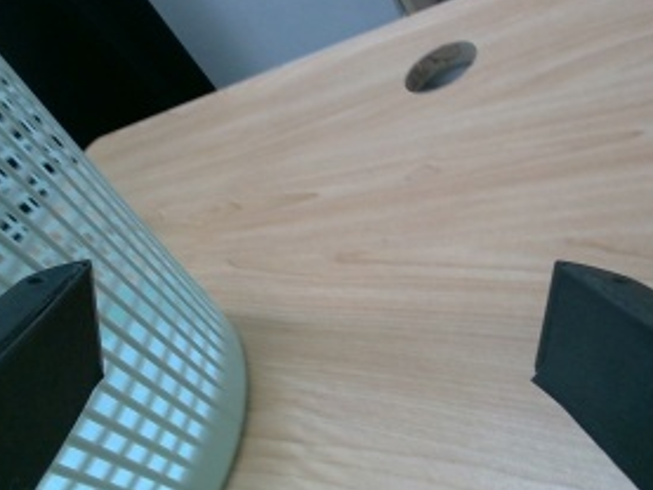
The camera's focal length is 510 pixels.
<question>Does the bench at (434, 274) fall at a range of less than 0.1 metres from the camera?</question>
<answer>no</answer>
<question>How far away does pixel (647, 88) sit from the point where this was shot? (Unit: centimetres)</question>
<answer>25.4 centimetres</answer>
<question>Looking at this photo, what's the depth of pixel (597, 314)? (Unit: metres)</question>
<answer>0.086 metres</answer>
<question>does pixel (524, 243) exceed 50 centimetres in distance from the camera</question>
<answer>no</answer>
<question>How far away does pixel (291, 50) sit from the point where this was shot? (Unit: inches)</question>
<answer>67.8 inches</answer>
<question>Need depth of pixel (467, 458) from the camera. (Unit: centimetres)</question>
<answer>19.3 centimetres</answer>
